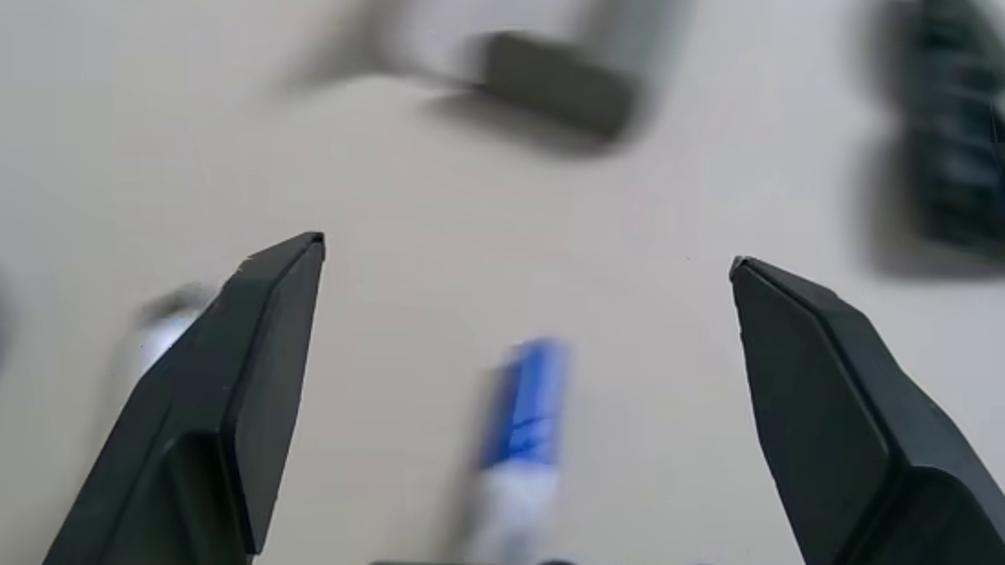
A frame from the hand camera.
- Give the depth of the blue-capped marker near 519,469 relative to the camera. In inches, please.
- Depth: 7.3 in.
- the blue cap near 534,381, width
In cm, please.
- I'd say 1.6 cm.
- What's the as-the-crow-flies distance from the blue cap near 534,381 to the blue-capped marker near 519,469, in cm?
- It's about 2.4 cm.
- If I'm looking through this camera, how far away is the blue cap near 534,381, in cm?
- Looks like 19.6 cm.
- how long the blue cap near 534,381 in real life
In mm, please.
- I'd say 33 mm.
